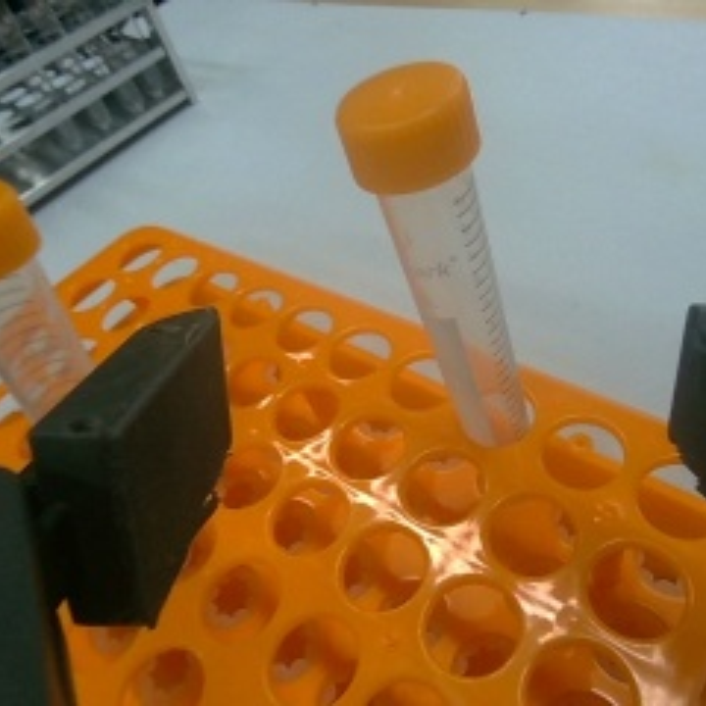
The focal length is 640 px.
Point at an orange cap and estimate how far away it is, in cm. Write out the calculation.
Pixel: (407, 127)
Edges: (345, 149), (473, 106)
Size in pixels = sqrt((473 - 345)^2 + (149 - 106)^2) = 135 px
Physical size ≈ 2.0 cm
Depth = focal length * physical size / size in pixels = 640 * 2.0 / 135 = 9.5 cm
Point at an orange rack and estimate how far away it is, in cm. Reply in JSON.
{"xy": [425, 566], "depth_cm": 13.2}
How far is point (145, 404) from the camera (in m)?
0.074
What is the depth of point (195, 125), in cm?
41.9
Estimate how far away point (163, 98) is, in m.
0.431
